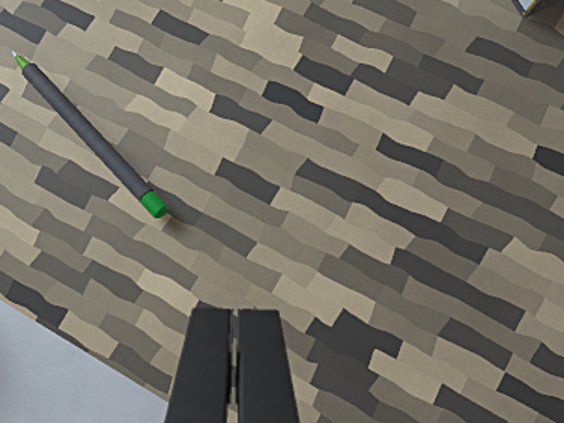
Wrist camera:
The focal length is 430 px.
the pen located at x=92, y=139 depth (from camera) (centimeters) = 18.8
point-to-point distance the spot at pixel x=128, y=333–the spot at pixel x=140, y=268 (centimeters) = 2.8
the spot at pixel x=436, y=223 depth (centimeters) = 19.0
